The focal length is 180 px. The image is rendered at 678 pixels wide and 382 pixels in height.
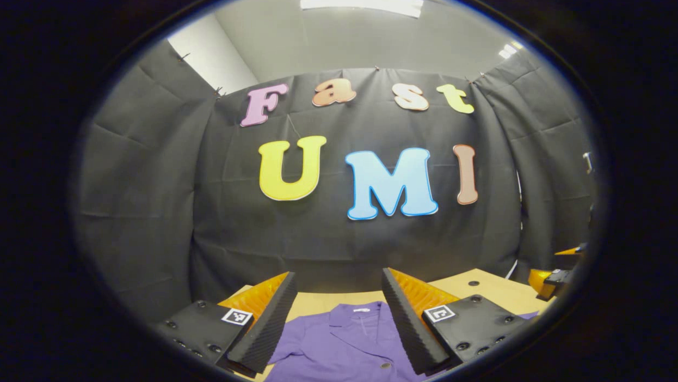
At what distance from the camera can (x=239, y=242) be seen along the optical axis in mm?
606

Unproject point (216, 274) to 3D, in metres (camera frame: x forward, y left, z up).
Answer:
(0.589, 0.586, -0.450)

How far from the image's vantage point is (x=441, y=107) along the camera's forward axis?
670mm

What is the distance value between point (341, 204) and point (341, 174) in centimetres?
12.5

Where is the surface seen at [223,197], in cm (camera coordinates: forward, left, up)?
(62.5, 49.3, -3.0)

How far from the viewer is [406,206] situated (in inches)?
23.83

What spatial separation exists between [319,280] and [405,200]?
47.9cm

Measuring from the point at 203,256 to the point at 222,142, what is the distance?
629 mm

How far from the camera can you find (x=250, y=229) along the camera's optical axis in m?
0.610

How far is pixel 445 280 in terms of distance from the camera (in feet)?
1.710

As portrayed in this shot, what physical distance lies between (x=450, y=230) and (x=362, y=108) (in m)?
0.689

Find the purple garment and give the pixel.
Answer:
(346, 345)

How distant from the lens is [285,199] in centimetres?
62.4

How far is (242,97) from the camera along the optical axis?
27.54 inches

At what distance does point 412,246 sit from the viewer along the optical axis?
59.9 cm
